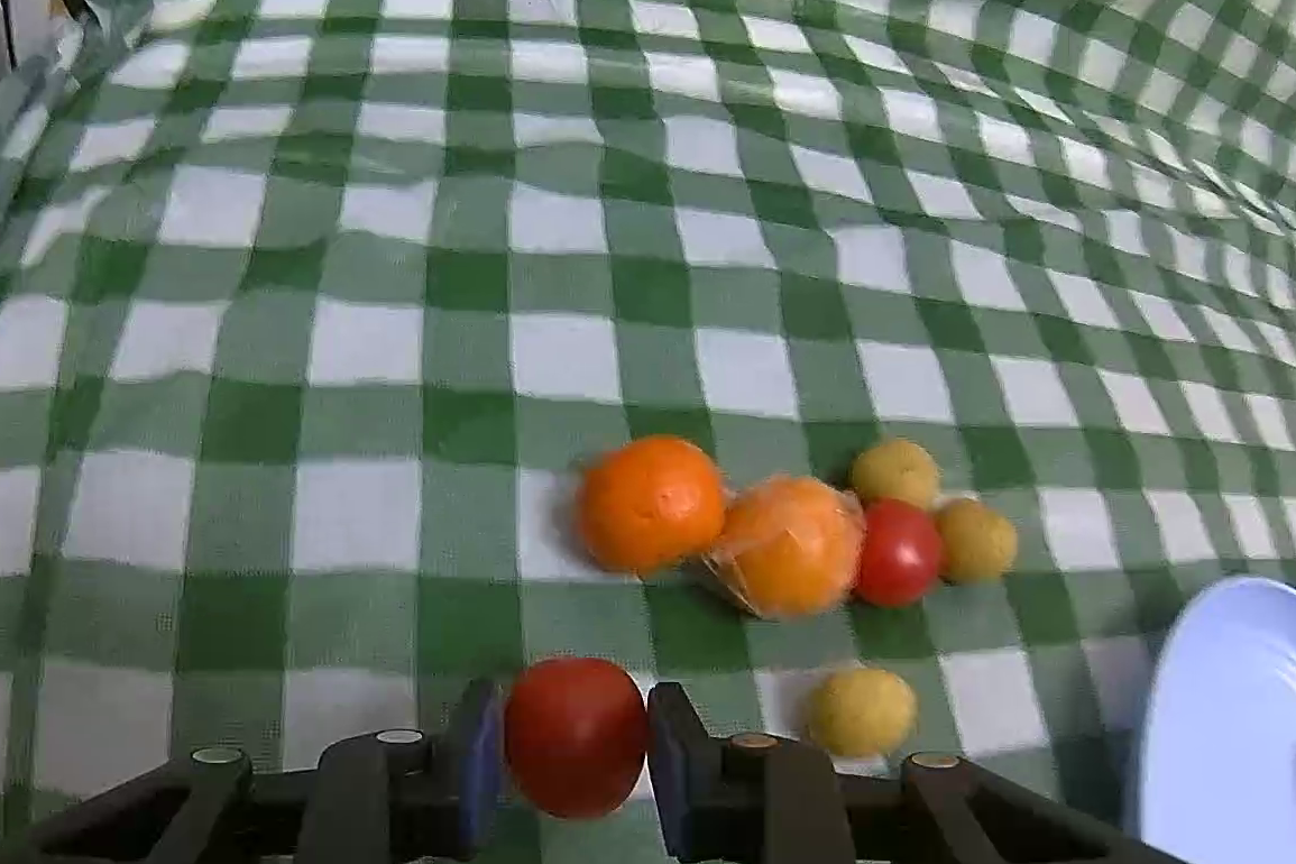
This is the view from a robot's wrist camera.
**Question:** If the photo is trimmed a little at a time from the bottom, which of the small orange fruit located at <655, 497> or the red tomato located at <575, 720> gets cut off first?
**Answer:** The red tomato.

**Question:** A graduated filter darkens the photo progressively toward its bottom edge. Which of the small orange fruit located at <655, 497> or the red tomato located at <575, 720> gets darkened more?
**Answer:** The red tomato.

